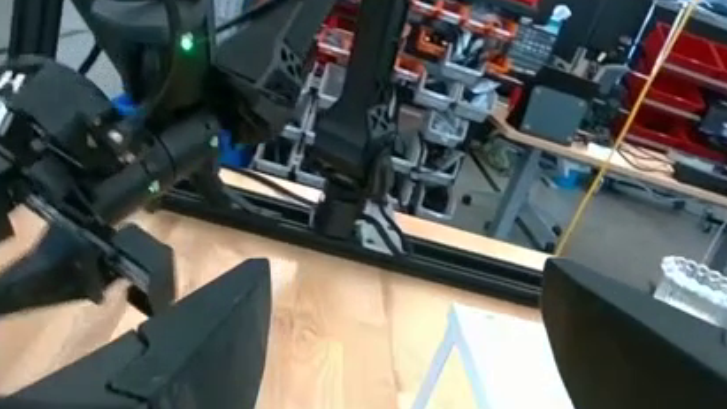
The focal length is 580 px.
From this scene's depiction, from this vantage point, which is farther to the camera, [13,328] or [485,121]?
[485,121]

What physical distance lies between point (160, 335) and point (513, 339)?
0.307 m

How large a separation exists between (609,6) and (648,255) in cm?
219.8

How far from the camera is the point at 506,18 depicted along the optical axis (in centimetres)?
214.1

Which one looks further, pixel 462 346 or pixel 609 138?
pixel 609 138

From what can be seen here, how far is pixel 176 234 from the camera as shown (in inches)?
23.30

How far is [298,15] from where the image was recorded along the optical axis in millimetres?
429

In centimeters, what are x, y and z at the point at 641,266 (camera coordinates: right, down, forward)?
(157.0, 34.8, 329.0)

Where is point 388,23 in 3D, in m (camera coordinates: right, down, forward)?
(0.024, -0.180, 0.563)

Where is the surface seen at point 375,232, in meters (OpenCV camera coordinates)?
(0.014, 0.033, 0.685)

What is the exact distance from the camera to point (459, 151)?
228.8cm

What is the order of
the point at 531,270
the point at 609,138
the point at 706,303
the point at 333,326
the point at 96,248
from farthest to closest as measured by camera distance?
the point at 609,138 > the point at 531,270 > the point at 333,326 > the point at 96,248 > the point at 706,303

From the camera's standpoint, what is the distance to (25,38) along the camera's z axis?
549 mm

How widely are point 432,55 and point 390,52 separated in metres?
1.650

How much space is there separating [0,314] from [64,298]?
0.108ft

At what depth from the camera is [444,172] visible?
90.86 inches

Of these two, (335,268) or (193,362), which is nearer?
(193,362)

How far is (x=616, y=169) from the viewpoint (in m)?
2.262

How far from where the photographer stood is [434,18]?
2.116m

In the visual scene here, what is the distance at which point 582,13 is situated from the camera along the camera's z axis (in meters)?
4.586

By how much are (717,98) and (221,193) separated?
493.3 centimetres

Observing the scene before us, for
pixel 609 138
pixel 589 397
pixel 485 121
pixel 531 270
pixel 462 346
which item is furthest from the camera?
pixel 609 138

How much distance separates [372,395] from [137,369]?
0.430 meters
